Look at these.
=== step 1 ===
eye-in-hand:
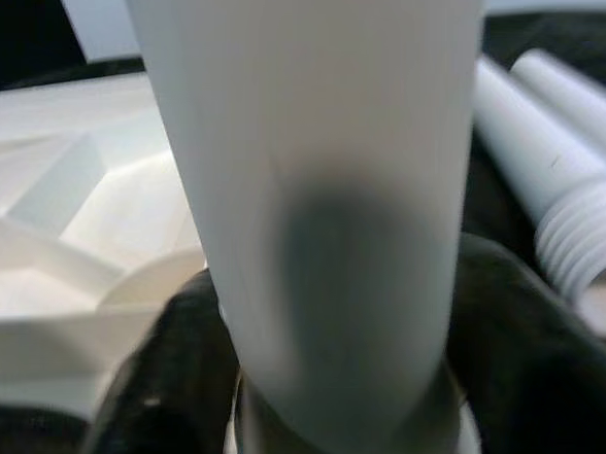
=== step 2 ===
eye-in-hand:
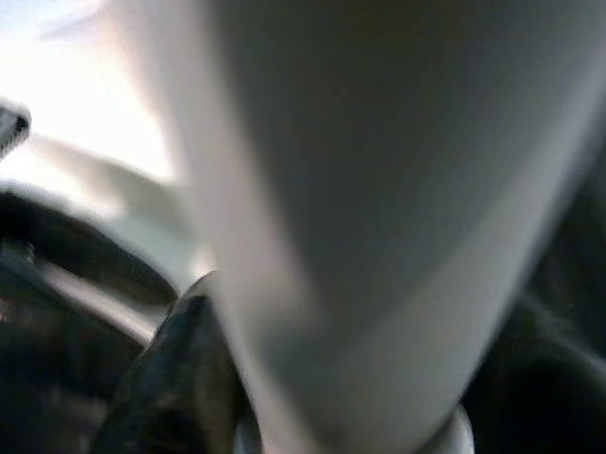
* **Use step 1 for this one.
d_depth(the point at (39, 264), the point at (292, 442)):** 128 mm
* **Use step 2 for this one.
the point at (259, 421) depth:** 64 mm
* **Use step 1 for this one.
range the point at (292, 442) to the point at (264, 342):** 20 mm
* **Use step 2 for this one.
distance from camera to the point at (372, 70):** 92 mm
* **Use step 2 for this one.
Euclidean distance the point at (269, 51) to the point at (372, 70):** 23 mm
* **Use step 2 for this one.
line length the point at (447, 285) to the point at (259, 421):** 48 mm
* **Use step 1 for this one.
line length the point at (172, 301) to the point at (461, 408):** 50 mm
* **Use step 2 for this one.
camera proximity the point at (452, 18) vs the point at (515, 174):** the point at (452, 18)
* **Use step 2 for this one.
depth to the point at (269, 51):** 88 mm
